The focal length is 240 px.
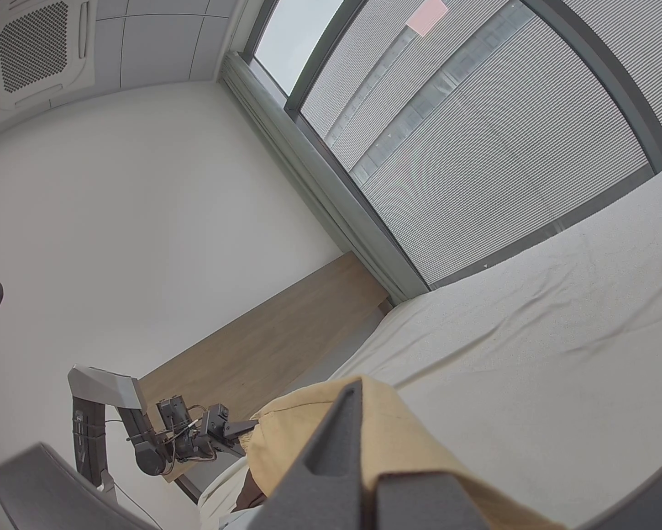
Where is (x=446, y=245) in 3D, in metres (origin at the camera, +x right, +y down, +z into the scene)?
(0.644, -0.108, 1.219)

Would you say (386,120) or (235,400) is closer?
(235,400)

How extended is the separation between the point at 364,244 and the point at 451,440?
3.811 feet

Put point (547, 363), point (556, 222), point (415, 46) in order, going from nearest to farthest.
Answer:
point (547, 363) → point (556, 222) → point (415, 46)

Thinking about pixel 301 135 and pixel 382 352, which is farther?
pixel 301 135

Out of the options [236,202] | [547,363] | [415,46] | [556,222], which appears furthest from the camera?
[236,202]

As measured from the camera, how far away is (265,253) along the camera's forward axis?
4.453ft

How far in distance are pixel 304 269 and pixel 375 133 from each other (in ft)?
3.015

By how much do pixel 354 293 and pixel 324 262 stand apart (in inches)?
11.33

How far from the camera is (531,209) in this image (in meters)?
0.829

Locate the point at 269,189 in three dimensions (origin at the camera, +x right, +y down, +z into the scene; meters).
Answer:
(-0.427, -0.503, 1.557)

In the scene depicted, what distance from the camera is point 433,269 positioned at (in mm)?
1330

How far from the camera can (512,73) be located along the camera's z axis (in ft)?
2.114

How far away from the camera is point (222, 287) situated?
1.163 meters

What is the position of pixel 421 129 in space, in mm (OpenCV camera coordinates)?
(455, -711, 1061)

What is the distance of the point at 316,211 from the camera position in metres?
1.615

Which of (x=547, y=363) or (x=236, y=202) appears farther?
(x=236, y=202)

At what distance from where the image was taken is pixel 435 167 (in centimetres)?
109.8

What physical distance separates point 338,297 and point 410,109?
1107 millimetres

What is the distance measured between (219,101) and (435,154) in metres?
1.809

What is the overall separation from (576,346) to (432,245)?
1057 mm

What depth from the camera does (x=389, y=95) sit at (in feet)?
3.595

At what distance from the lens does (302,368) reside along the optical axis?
107.6 cm
